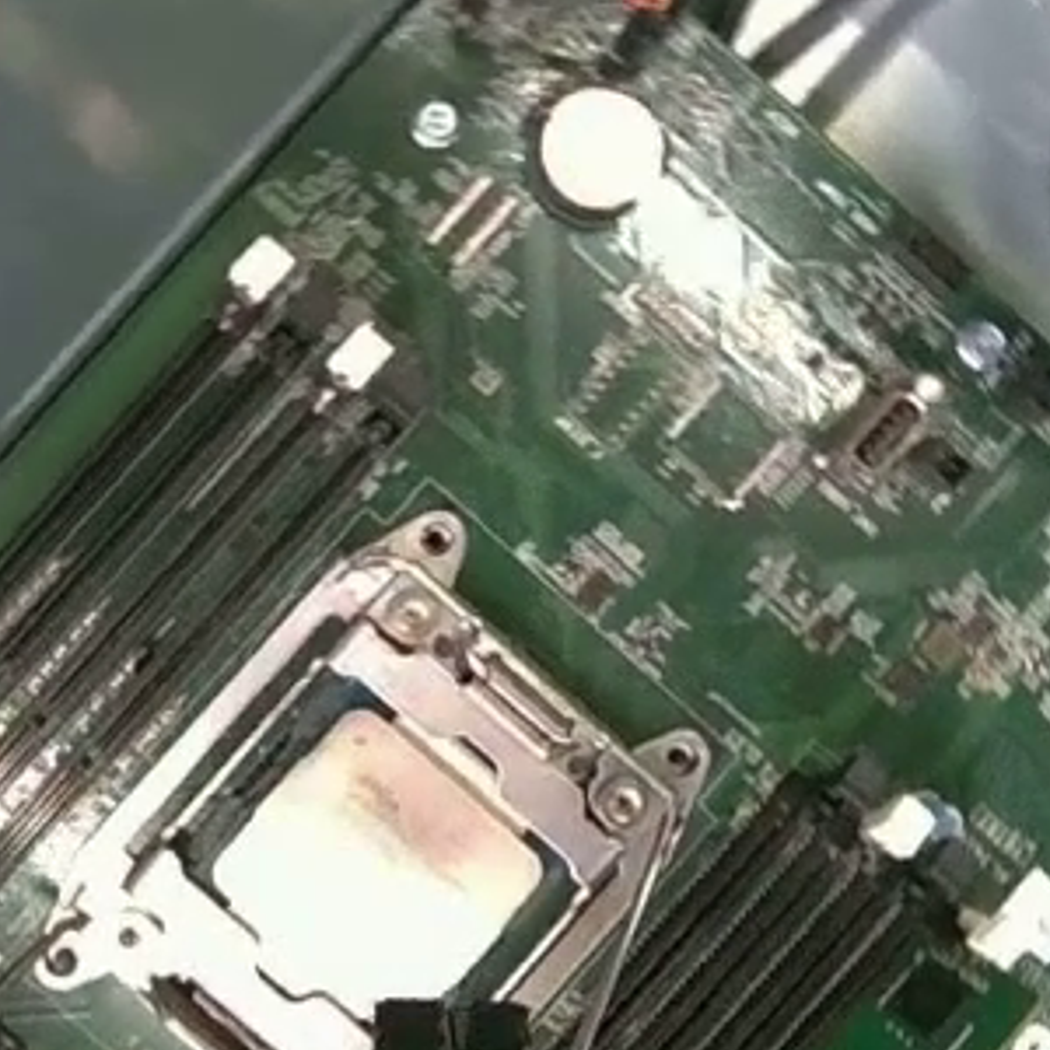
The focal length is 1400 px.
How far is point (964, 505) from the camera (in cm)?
23.8
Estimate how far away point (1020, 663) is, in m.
0.24
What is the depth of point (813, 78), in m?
0.25
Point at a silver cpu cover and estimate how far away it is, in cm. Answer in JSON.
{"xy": [390, 813], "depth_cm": 22.4}
